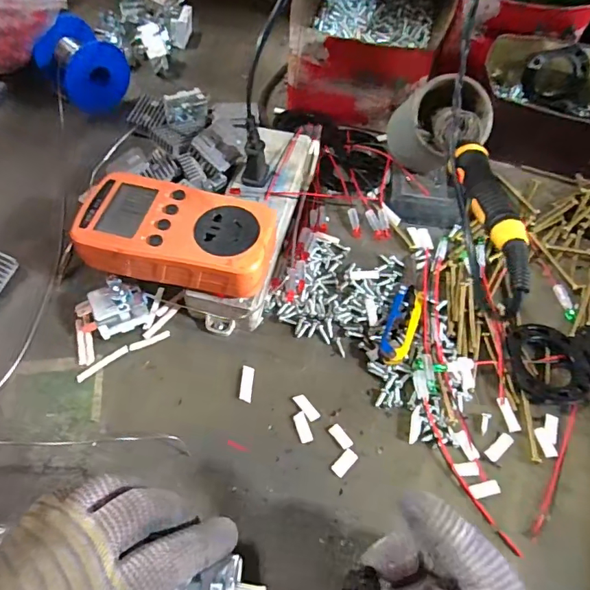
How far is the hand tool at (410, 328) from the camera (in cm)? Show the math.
Edge pixels: (414, 292), (392, 364)
True size across the line of sight ≈ 5.4 cm
Size in pixels = sqrt((414 - 392)^2 + (364 - 292)^2) = 75 px
Focal length ≈ 460 px
Depth = focal length * true size / size in pixels = 460 * 5.4 / 75 = 33.1 cm
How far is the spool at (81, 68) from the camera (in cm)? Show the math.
Edge pixels: (42, 34), (122, 100)
True size across the line of sight ≈ 10.0 cm
Size in pixels = sqrt((122 - 42)^2 + (100 - 34)^2) = 104 px
Depth = focal length * true size / size in pixels = 460 * 10.0 / 104 = 44.2 cm
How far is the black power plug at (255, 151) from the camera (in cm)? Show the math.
Edge pixels: (255, 116), (250, 186)
True size across the line of sight ≈ 5.3 cm
Size in pixels = sqrt((255 - 250)^2 + (186 - 116)^2) = 70 px
Depth = focal length * true size / size in pixels = 460 * 5.3 / 70 = 34.8 cm
